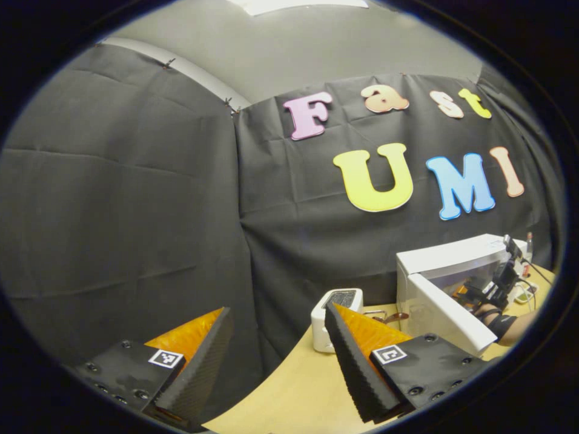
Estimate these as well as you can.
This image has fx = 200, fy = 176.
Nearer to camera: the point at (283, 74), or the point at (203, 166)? the point at (203, 166)
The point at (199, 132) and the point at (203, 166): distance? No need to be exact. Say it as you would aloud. twenty-three centimetres
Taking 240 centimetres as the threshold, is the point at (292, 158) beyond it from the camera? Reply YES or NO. NO
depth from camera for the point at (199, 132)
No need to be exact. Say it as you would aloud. eighty-one centimetres
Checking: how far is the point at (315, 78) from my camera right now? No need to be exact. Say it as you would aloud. one hundred ninety-eight centimetres
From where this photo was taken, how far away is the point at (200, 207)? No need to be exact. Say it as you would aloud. seventy-three centimetres
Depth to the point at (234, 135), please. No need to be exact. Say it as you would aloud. one hundred eleven centimetres
